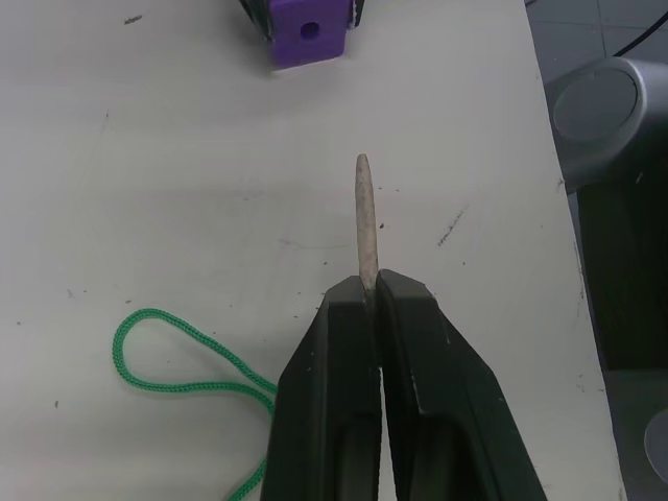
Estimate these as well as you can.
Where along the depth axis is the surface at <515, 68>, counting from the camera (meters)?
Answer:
0.162 meters
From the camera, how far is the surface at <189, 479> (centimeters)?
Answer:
11.4 centimeters
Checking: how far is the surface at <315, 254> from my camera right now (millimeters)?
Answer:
137 millimeters
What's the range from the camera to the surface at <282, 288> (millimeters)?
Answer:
133 millimeters
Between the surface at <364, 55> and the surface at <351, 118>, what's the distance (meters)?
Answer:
0.030 meters
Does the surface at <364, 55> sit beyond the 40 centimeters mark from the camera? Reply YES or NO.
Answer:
NO
